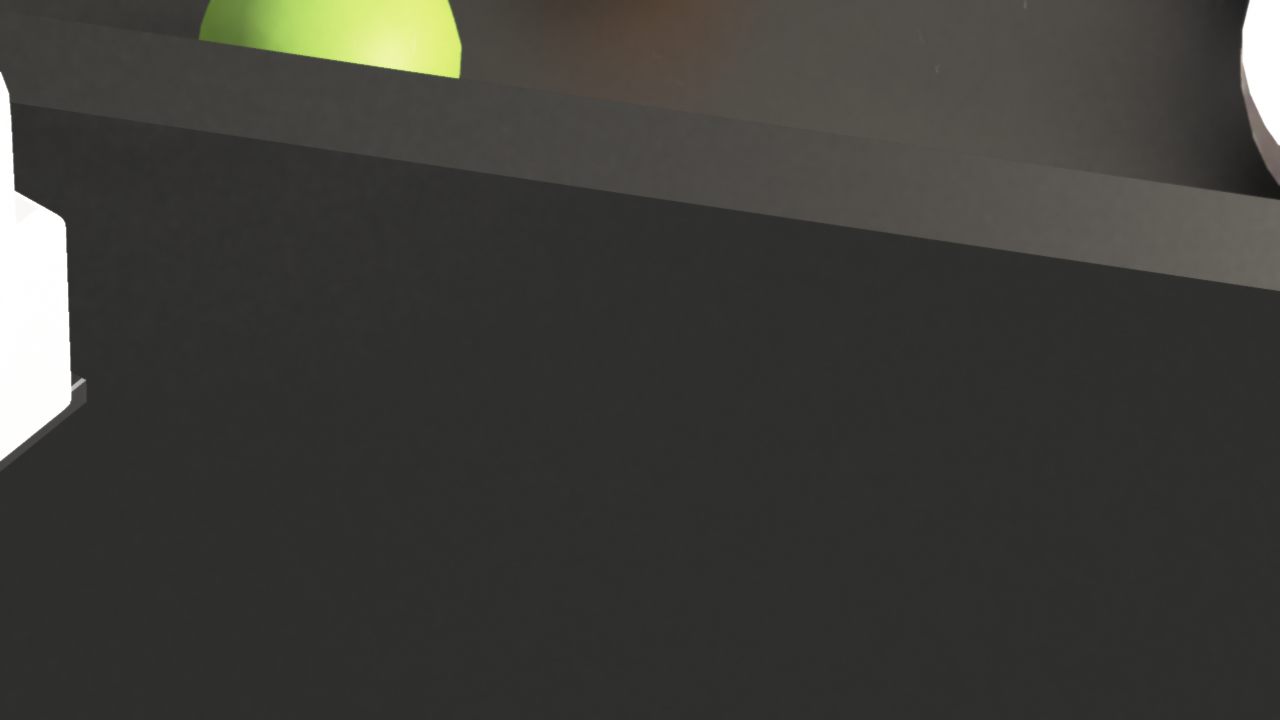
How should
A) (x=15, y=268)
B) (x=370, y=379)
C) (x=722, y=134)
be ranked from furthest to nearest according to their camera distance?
(x=370, y=379) → (x=722, y=134) → (x=15, y=268)

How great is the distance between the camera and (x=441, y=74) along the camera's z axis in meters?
0.824

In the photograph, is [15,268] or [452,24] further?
[452,24]

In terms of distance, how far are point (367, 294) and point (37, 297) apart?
8.1 cm

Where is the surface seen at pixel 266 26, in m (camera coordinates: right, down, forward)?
(-0.093, -0.083, 0.810)

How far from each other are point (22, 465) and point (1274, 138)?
0.354m

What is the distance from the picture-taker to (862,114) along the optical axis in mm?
885

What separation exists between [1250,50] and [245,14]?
26.0cm

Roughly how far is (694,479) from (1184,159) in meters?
0.319

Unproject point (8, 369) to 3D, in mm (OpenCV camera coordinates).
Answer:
(-99, 1, 510)

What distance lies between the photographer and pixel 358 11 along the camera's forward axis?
0.810m

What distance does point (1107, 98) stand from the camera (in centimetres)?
89.6

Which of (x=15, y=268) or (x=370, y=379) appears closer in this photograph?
(x=15, y=268)

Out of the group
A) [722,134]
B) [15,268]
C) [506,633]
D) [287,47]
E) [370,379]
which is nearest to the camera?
[15,268]

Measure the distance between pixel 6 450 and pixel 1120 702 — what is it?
0.241m

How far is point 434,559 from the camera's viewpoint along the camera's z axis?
0.639 meters

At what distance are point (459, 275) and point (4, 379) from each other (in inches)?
3.56

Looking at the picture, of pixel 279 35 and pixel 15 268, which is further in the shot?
pixel 279 35

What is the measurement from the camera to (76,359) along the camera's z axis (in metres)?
0.601

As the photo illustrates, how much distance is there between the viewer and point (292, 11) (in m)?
0.809

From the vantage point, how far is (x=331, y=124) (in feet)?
1.799

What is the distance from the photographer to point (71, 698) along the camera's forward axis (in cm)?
70.0

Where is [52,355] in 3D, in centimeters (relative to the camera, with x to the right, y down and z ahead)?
(-9.4, -0.1, 52.0)
